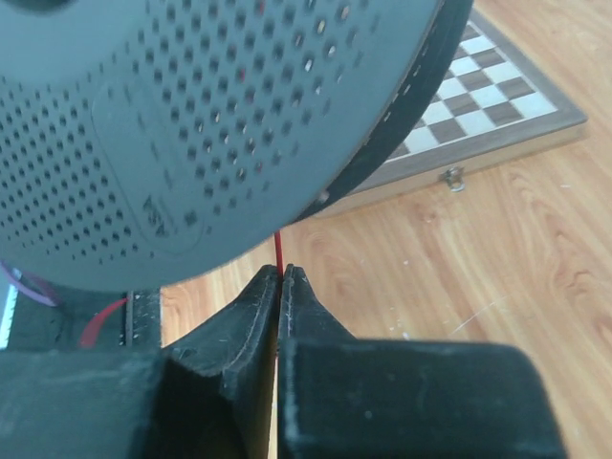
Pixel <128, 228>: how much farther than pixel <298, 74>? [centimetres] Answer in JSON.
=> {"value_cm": 2.5}
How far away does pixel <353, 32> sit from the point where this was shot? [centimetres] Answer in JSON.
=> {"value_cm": 6.8}
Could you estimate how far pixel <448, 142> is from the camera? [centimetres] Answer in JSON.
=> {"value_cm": 42.0}
